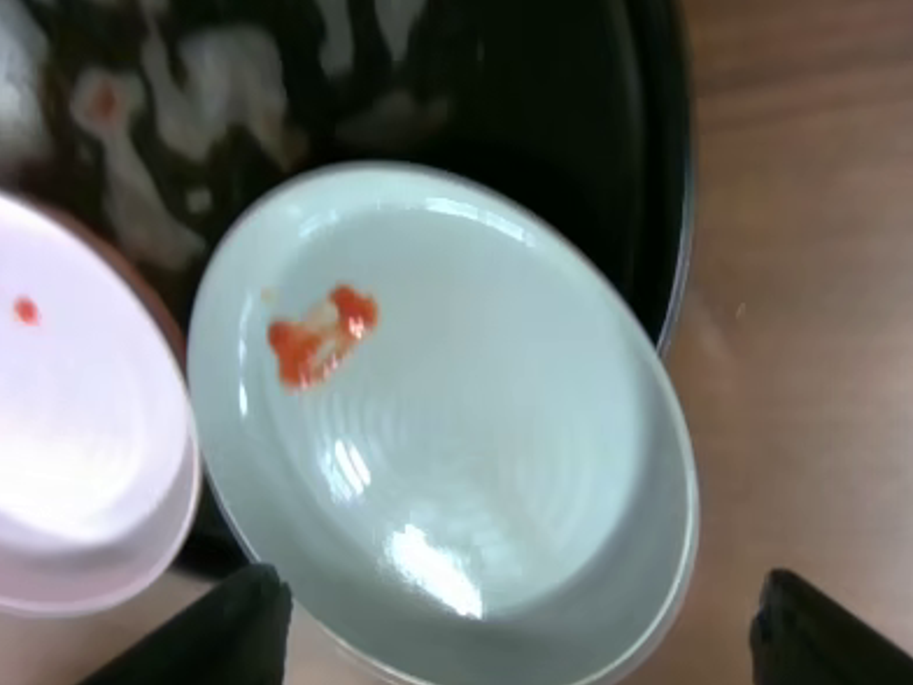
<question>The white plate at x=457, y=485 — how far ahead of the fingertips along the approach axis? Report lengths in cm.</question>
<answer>15.4cm</answer>
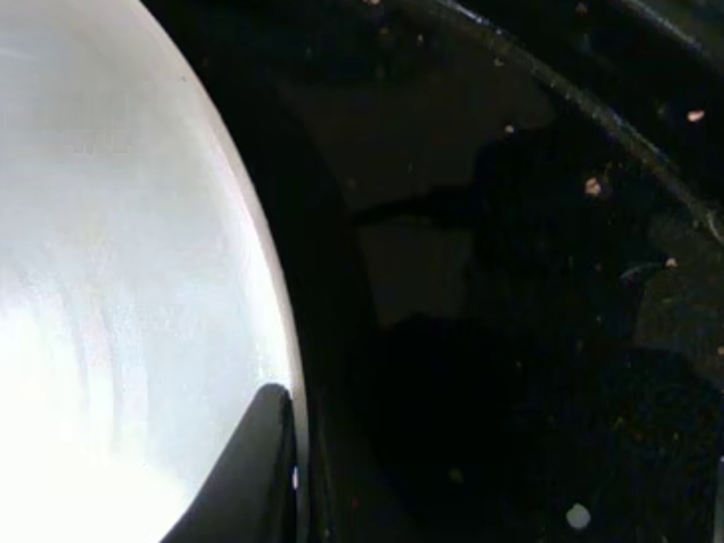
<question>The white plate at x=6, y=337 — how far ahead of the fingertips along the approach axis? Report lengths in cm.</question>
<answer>2.8cm</answer>
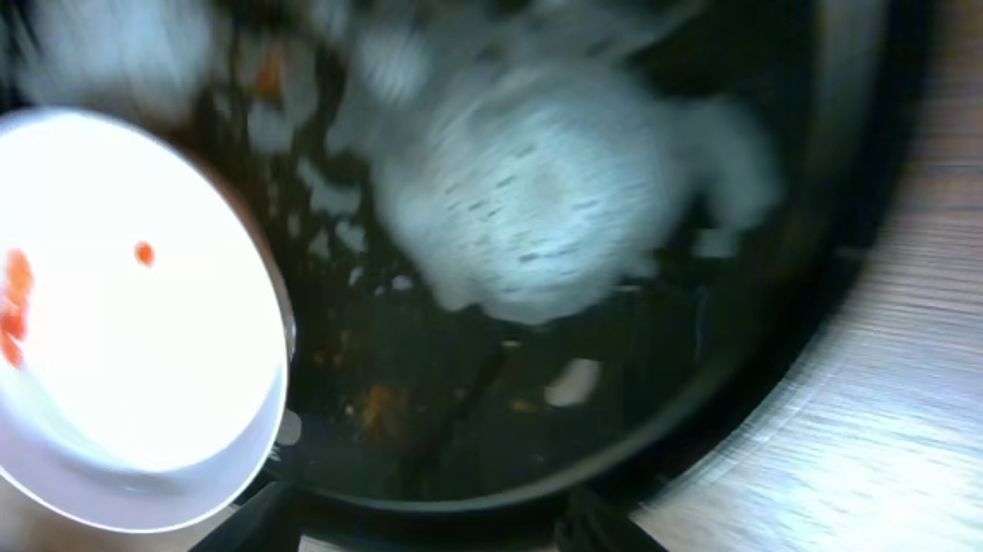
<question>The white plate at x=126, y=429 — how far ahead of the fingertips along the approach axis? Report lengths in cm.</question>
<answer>16.1cm</answer>
